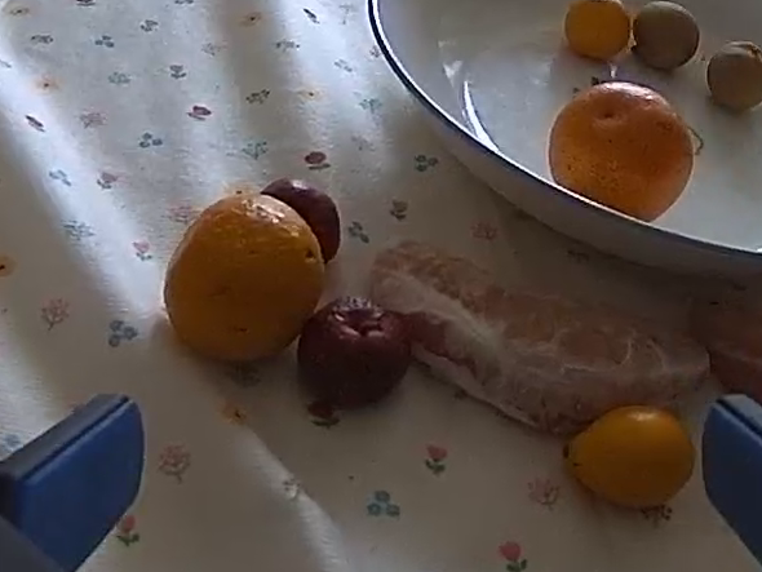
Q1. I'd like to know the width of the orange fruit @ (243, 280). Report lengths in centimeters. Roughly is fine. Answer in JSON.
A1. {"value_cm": 3}

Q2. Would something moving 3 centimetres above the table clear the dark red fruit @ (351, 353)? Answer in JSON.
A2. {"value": true}

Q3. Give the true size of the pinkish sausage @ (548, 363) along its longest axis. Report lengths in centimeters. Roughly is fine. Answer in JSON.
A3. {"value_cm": 8}

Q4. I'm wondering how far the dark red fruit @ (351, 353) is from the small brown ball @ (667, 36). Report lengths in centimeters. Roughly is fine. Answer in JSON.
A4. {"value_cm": 20}

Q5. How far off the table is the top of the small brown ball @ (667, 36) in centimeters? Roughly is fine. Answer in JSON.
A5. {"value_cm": 3}

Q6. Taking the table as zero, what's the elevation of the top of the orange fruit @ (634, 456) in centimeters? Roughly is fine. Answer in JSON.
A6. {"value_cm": 2}

